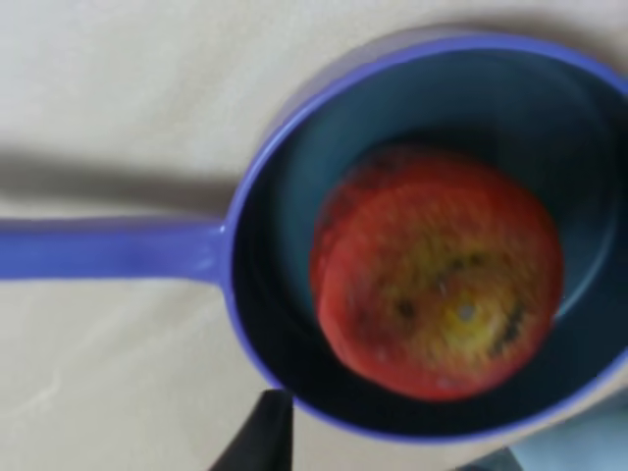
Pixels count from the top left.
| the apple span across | 6.9 cm. |
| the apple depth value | 14.9 cm. |
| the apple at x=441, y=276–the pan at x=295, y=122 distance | 5.5 cm. |
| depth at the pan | 15.6 cm. |
